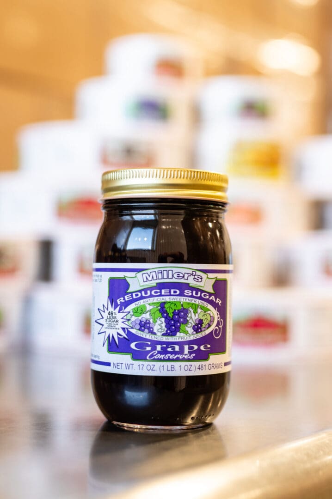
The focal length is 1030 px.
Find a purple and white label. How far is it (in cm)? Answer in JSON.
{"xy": [161, 319], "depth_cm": 55.4}
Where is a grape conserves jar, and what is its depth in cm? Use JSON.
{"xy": [162, 300], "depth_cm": 55.4}
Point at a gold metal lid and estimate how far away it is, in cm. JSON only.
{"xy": [164, 184], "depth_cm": 56.1}
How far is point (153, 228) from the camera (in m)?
0.559
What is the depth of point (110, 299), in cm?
56.7
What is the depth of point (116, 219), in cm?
57.6
